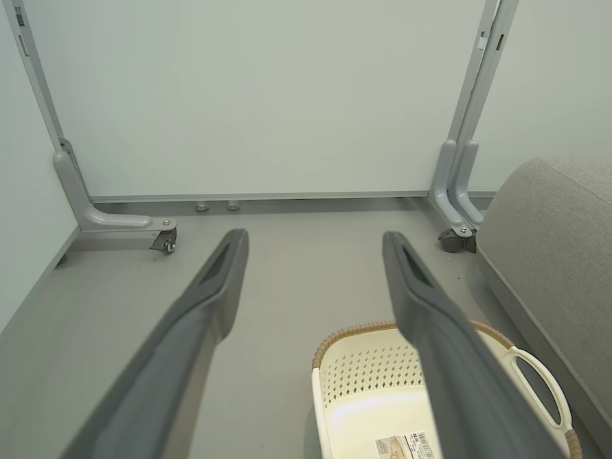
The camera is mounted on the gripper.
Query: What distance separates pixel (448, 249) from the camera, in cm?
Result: 86.9 cm from the camera.
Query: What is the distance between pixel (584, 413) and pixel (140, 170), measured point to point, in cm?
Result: Just about 97.1 cm.
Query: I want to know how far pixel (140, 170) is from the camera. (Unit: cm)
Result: Close to 81.8 cm.
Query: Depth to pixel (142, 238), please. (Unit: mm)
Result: 794 mm, roughly.
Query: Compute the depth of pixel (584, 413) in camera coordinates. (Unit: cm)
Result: Around 47.0 cm.
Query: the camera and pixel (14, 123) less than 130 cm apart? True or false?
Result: true
